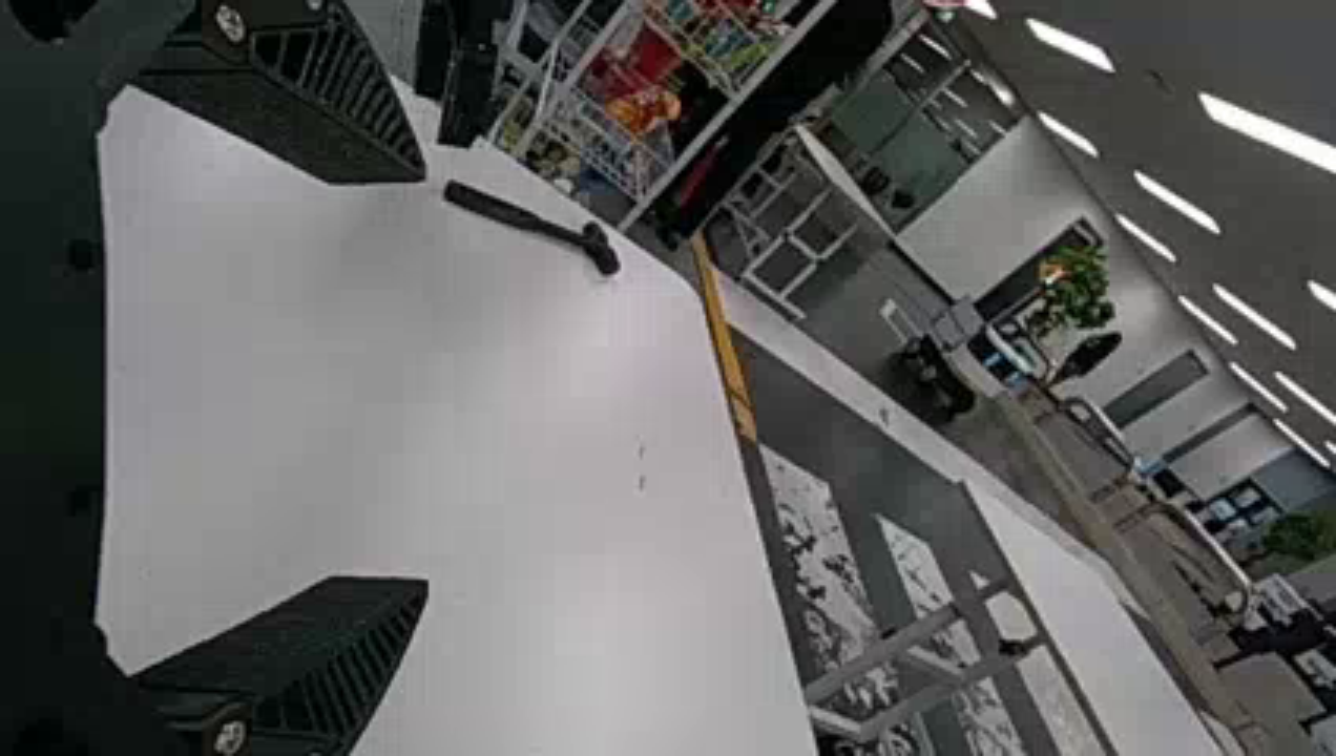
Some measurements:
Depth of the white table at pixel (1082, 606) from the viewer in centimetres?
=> 125.3 cm
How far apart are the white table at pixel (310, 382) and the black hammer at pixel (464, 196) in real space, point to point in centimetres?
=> 30.4 cm
